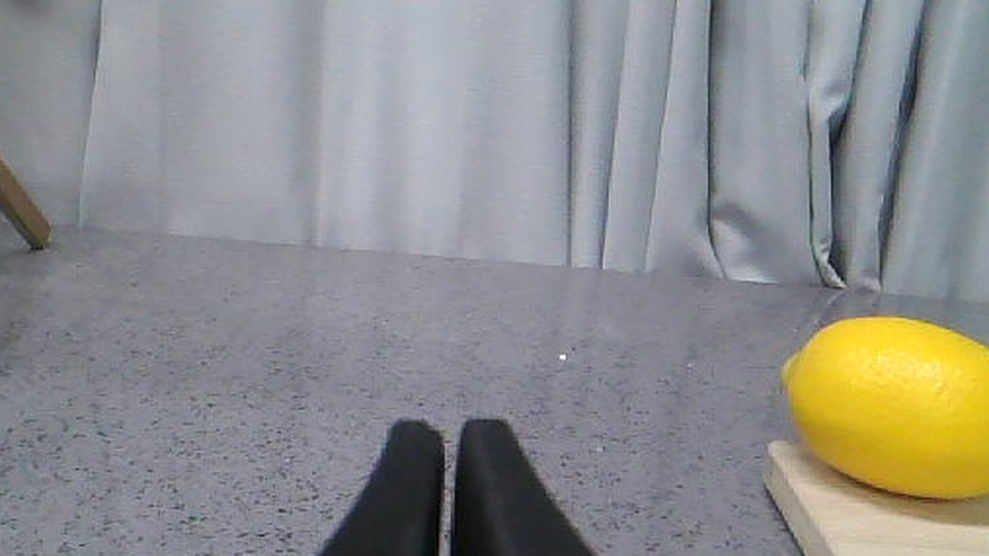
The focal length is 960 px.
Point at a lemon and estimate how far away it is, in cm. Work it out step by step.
Pixel: (908, 404)
Edges: (900, 493), (934, 324)
Apparent span = √((934 - 900)² + (493 - 324)²) = 172 px
Real span ≈ 6.3 cm
Distance = focal length × real span / apparent span = 960 × 6.3 / 172 = 35.2 cm
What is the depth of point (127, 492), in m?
0.36
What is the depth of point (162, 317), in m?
0.55
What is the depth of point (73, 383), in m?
0.45
